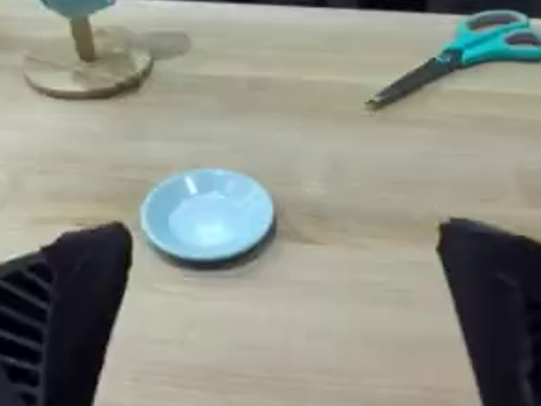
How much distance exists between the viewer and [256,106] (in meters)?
0.510

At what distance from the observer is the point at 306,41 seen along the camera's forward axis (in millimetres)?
585

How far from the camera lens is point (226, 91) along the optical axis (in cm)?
52.2

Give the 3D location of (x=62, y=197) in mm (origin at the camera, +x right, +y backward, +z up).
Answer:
(-131, -429, 4)

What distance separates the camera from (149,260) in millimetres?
389

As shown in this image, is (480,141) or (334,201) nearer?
(334,201)

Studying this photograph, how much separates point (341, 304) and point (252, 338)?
0.171 ft

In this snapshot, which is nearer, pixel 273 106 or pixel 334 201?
pixel 334 201

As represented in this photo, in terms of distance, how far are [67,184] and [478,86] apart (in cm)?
32.2

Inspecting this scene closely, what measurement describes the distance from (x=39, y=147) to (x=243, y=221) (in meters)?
0.164

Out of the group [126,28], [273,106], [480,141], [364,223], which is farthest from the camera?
[126,28]

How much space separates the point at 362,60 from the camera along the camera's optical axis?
0.562 m

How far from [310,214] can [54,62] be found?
0.843 ft

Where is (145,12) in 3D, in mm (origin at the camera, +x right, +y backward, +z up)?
(-116, -626, 177)

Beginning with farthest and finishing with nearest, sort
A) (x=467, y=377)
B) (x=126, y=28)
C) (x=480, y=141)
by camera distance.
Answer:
(x=126, y=28) > (x=480, y=141) > (x=467, y=377)

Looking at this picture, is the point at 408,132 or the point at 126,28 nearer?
the point at 408,132

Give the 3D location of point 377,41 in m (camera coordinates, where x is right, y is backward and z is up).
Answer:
(0.093, -0.587, 0.141)

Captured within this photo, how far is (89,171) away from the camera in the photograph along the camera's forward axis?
17.65 inches

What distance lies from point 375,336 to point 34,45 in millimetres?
394

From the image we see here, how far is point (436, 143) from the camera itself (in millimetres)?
476

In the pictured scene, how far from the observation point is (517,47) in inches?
22.17

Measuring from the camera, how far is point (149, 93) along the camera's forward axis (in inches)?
20.51

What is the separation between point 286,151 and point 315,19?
0.200 metres
